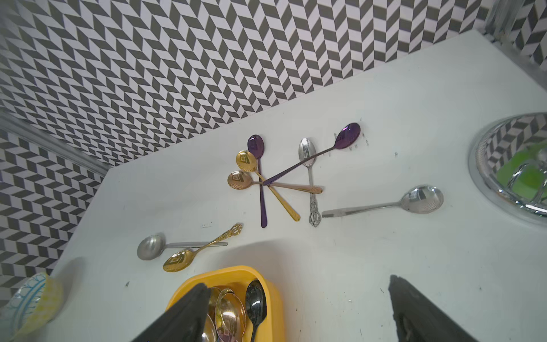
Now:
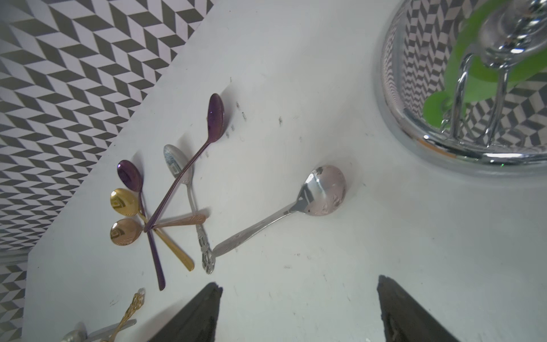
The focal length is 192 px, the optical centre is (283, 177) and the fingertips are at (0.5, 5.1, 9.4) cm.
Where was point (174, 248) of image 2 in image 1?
[284, 203]
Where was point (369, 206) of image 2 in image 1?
[453, 217]
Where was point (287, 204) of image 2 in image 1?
[392, 201]
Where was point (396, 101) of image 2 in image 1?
[485, 169]
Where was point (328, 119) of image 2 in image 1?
[432, 164]
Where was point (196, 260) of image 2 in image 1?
[302, 215]
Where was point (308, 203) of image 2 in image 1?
[409, 204]
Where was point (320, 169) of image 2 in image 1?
[424, 187]
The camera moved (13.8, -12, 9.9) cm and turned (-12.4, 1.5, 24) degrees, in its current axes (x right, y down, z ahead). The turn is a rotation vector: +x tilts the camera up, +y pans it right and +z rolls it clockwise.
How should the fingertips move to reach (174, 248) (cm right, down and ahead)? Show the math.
Same point in image 1: (284, 203)
Lens distortion: small
Without the rotation = (284, 203) rotated by (12.4, -1.5, -24) degrees = (281, 161)
Parallax in x = 281 − 174 = 107 px
Pixels from centre = 281 − 283 = -2 px
Depth = (focal length × move right − pixels from centre × move ahead) / parallax = (192 × 13.8 − (-2) × 9.9) / 107 = (2649.6 − (-19.8)) / 107 = 2669.4 / 107 = 24.9 cm
Right of the camera ≈ -14.1 cm
Down from the camera ≈ 8.7 cm
From the fingertips = (right, down, depth) − fingertips = (-14.1, 8.7, 24.9) − (0.5, 5.1, 9.4) = (-14.6, 3.6, 15.5) cm
Between the fingers? no
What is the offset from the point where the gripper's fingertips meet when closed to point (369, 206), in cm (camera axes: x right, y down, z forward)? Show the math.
Same point in image 1: (453, 217)
Lens distortion: small
Without the rotation = (453, 217) rotated by (12.4, -1.5, -24) degrees = (440, 105)
Parallax in y = 105 − 206 = -101 px
Pixels from centre = 105 − 177 = -72 px
Depth = (focal length × move down − pixels from centre × move ahead) / parallax = (192 × (-12) − (-72) × 9.9) / (-101) = (-2304 − (-712.8)) / (-101) = -1591.2 / (-101) = 15.8 cm
Right of the camera ≈ 7.0 cm
Down from the camera ≈ 2.2 cm
From the fingertips = (right, down, depth) − fingertips = (7.0, 2.2, 15.8) − (0.5, 5.1, 9.4) = (6.5, -2.9, 6.4) cm
Between the fingers? no
